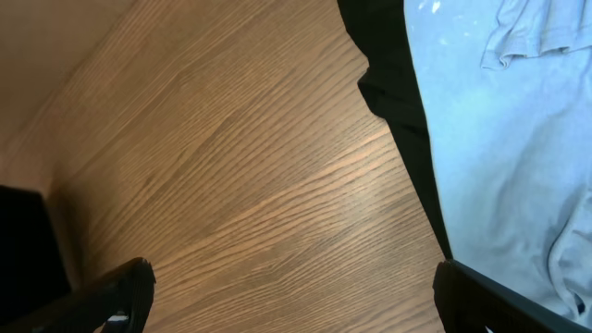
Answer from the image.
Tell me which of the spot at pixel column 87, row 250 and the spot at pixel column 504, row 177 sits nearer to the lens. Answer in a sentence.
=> Out of the spot at pixel column 87, row 250 and the spot at pixel column 504, row 177, closest to the camera is the spot at pixel column 504, row 177.
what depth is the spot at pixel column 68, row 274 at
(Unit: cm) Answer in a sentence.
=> The z-distance from the camera to the spot at pixel column 68, row 274 is 51.5 cm.
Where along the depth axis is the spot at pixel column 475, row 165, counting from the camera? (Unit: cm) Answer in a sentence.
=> The image puts the spot at pixel column 475, row 165 at a depth of 26.9 cm.
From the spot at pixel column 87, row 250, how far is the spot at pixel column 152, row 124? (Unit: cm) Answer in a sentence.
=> Measured in 3D, the distance from the spot at pixel column 87, row 250 to the spot at pixel column 152, row 124 is 24.9 cm.
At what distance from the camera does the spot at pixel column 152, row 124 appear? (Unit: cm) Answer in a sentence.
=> The spot at pixel column 152, row 124 is at a depth of 44.5 cm.
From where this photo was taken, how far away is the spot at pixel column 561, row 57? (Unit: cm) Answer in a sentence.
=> From where the picture was taken, the spot at pixel column 561, row 57 is about 24.0 cm away.
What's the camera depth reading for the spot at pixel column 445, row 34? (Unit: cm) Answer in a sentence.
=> The distance from the camera to the spot at pixel column 445, row 34 is 27.7 cm.
